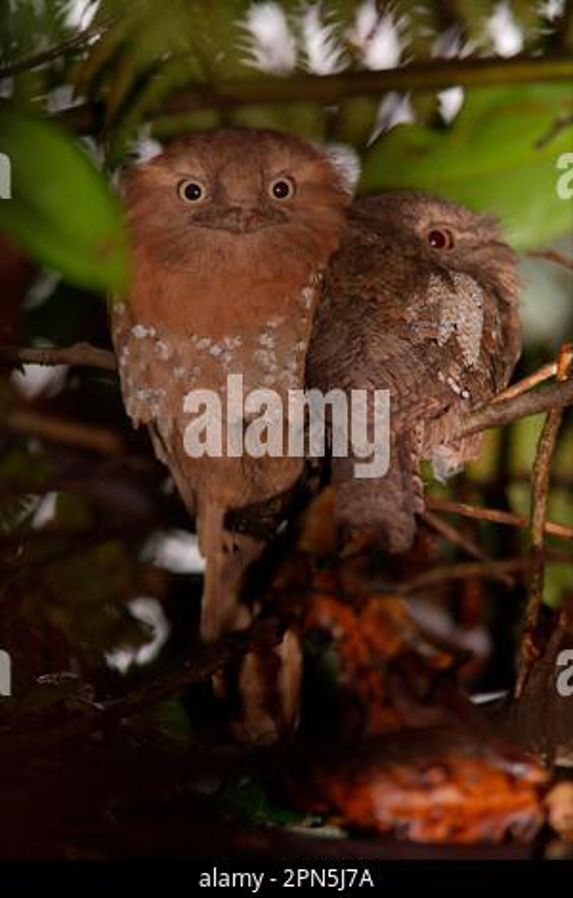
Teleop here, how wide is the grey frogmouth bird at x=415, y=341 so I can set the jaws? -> 10.6cm
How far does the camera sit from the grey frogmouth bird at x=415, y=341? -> 99.5cm
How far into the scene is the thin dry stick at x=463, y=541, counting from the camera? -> 108.0cm
